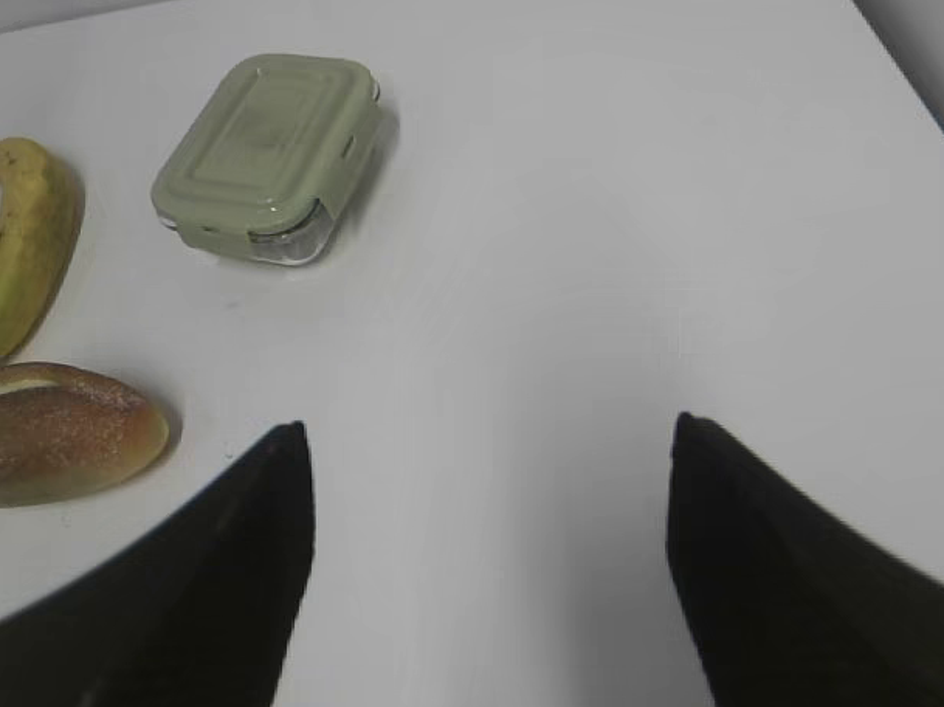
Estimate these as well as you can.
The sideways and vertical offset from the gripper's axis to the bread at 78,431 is 7.3 inches to the left and 4.7 inches down.
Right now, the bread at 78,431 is 11.8 inches from the gripper tips.
